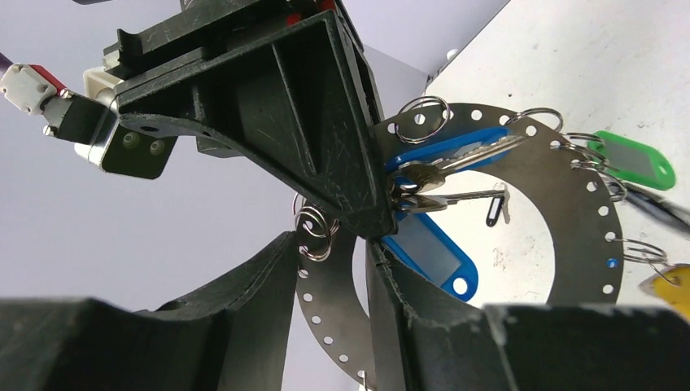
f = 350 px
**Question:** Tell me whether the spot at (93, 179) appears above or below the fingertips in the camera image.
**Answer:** In the camera image, the spot at (93, 179) is above the fingertips.

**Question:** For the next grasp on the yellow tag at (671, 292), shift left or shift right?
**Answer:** I'm going with right.

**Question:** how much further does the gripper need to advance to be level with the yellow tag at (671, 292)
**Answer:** Roughly 1.3 in ahead of the tips.

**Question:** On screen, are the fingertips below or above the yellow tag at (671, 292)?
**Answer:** In the camera image, the fingertips are above the yellow tag at (671, 292).

